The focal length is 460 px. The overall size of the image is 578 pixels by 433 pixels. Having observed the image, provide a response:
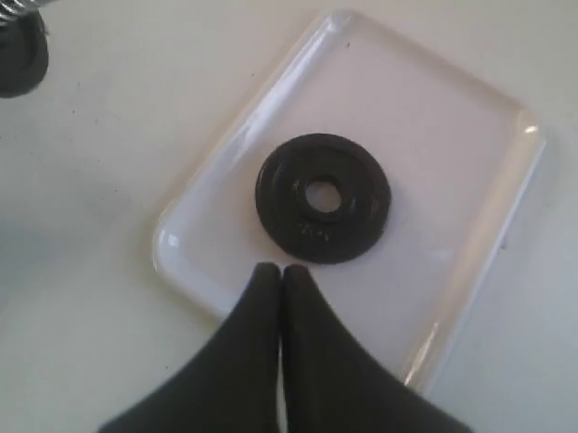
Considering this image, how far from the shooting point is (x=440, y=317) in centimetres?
29.5

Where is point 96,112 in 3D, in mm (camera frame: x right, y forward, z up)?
(-142, 336, 77)

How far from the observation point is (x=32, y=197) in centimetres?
31.1

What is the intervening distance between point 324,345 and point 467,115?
0.31 m

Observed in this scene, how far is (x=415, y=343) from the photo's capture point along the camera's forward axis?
0.947ft

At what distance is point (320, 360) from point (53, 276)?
261mm

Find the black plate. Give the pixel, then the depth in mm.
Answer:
[324,197], 317 mm

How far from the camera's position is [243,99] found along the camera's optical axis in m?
0.35

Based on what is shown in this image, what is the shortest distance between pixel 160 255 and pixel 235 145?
0.308ft

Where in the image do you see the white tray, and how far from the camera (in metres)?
[449,150], 0.340 metres

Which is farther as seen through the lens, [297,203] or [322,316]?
[297,203]

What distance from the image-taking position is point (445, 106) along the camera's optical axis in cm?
35.4

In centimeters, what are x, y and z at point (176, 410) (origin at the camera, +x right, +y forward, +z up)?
(-1.5, 6.4, -2.6)

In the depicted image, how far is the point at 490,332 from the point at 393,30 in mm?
247

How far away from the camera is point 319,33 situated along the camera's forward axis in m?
0.37

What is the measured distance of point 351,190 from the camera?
0.31m

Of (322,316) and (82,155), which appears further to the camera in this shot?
(82,155)

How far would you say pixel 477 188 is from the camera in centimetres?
33.0
